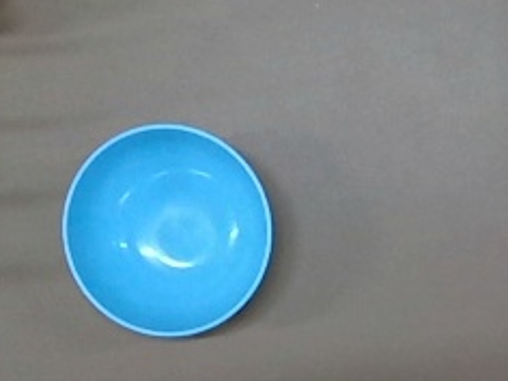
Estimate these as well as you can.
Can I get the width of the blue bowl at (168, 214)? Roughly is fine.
14 cm, roughly.
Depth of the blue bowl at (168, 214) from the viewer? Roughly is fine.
57 cm or so.
